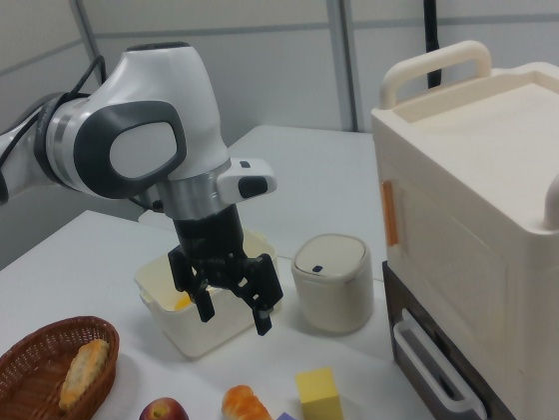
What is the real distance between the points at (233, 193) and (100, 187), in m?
0.150
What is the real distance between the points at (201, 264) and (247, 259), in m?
0.064
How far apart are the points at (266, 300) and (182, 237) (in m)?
0.119
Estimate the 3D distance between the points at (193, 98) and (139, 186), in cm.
10.5
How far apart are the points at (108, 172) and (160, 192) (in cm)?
10.9
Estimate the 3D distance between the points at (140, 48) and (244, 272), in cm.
27.5
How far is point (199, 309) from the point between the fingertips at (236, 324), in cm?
5.2
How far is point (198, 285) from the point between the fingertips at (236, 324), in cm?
7.2
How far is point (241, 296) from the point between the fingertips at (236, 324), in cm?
7.2
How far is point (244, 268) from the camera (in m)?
0.695
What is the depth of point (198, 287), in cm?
74.3
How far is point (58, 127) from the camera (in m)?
0.582
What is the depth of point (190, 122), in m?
0.607
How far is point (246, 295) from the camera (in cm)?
70.2
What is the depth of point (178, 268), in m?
0.756
